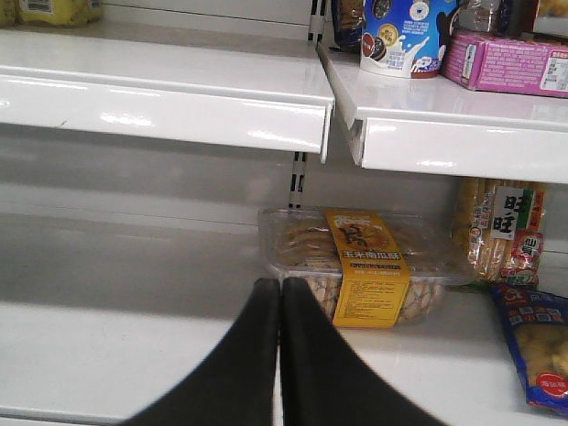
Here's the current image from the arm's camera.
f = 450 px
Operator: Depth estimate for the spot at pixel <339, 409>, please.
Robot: Roughly 6.4 cm.
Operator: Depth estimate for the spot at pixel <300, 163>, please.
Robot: Roughly 66.3 cm.
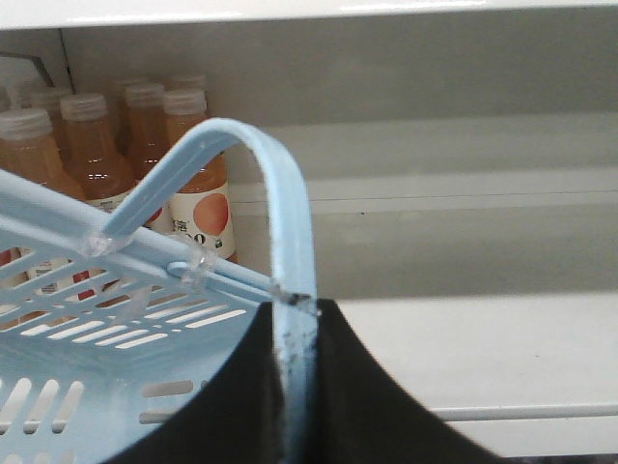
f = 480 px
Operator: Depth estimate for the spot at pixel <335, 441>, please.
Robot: Roughly 6.7 cm.
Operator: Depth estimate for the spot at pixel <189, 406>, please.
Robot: Roughly 7.2 cm.
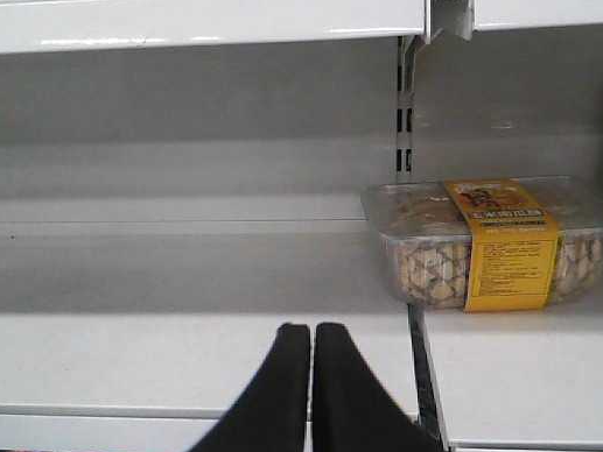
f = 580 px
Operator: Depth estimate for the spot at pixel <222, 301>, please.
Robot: Roughly 60.3 cm.
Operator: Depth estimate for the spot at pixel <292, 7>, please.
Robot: Roughly 31.9 cm.
